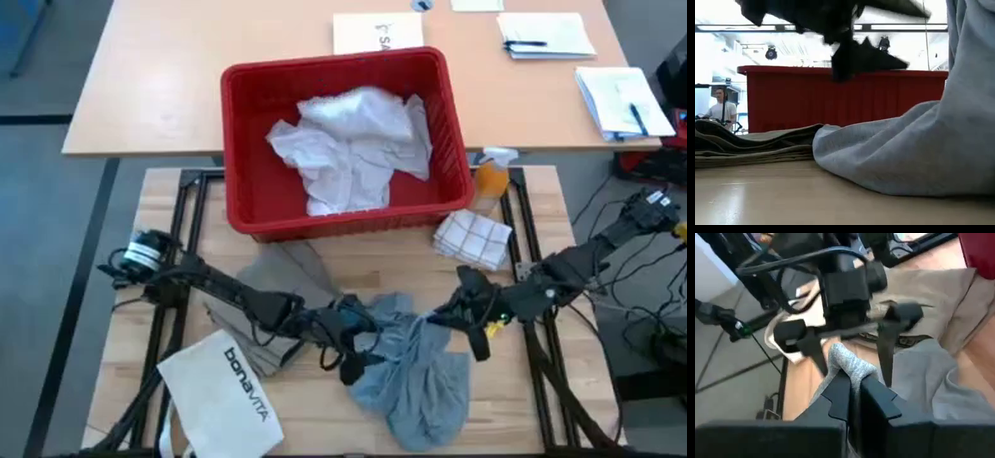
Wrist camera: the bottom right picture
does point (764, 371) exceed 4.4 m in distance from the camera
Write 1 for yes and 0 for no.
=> 0
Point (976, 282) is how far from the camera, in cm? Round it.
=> 45 cm from the camera.
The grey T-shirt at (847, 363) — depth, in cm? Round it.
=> Looks like 10 cm.
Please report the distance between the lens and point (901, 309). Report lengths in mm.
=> Close to 253 mm.
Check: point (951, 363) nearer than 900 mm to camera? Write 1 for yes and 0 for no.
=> 1
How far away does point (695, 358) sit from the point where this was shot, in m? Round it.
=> I'd estimate 2.88 m.
